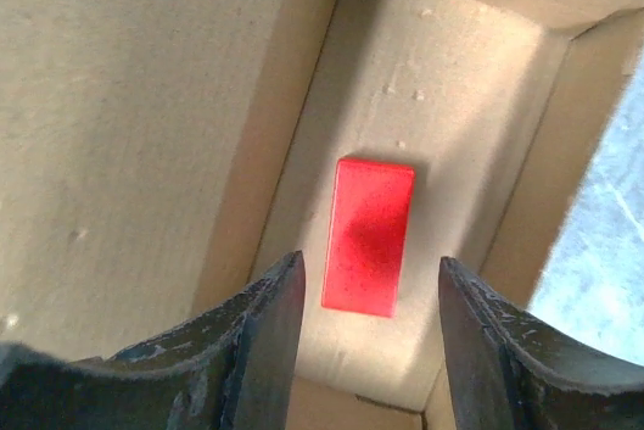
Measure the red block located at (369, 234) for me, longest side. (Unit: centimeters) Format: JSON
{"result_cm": 5.8}
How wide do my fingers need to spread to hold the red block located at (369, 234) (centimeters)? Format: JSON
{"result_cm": 2.8}
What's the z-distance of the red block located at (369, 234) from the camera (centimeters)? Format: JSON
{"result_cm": 17.6}
